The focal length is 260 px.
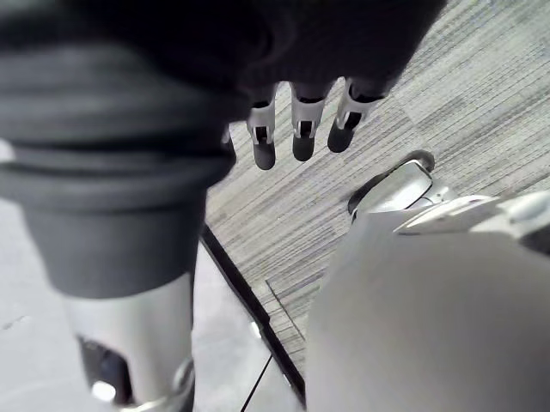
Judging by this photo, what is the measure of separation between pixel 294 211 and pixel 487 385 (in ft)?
1.866

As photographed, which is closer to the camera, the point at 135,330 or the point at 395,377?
the point at 135,330

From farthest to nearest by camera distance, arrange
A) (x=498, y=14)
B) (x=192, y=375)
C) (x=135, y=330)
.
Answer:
(x=498, y=14), (x=192, y=375), (x=135, y=330)

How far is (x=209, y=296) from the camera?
65.4 cm

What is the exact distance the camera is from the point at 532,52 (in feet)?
1.536

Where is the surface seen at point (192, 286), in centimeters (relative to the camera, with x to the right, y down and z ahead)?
(-2.1, 1.9, 7.1)

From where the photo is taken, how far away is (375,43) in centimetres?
6.3

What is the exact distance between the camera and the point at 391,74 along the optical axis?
3.09 inches

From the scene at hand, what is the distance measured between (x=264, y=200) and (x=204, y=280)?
262 mm

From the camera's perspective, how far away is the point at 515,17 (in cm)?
46.2

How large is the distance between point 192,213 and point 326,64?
0.164ft

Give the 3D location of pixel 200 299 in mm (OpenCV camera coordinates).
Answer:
(-164, 205, 627)

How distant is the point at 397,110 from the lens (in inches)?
22.00

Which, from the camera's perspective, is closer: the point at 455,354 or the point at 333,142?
the point at 455,354

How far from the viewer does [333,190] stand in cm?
63.1

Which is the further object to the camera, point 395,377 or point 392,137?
point 392,137

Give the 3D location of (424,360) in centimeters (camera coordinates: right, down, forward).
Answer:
(8.3, 7.7, 13.8)

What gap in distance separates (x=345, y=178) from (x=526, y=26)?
426mm

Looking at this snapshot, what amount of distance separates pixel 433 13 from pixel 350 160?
0.568 metres

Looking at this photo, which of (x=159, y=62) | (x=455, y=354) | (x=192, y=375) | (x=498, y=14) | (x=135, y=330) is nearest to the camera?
(x=159, y=62)

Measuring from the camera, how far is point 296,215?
0.679 metres

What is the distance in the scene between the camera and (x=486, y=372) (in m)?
0.121

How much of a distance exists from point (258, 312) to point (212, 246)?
0.237 meters
